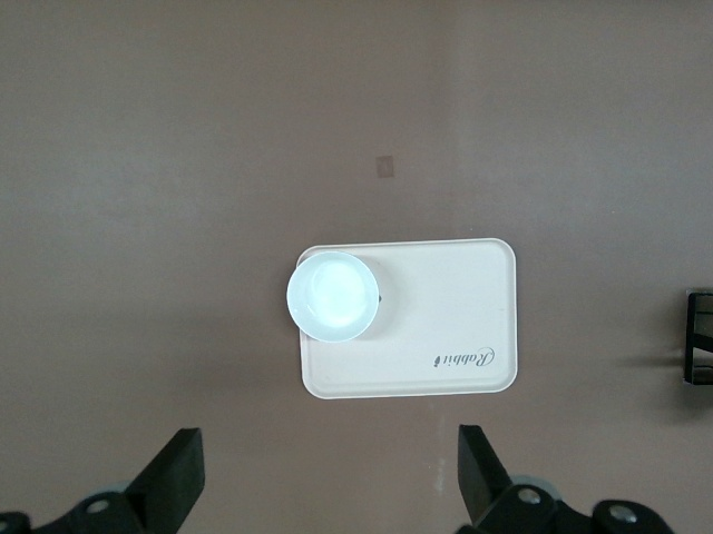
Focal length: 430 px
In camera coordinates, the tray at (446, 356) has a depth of 61.5 centimetres.
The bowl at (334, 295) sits 59.4 centimetres from the camera.
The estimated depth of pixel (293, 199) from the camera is 60.4 centimetres.
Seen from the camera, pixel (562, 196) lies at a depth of 59.8 centimetres.
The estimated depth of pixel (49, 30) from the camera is 59.3 centimetres.
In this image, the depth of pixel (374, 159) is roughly 59.8 centimetres.
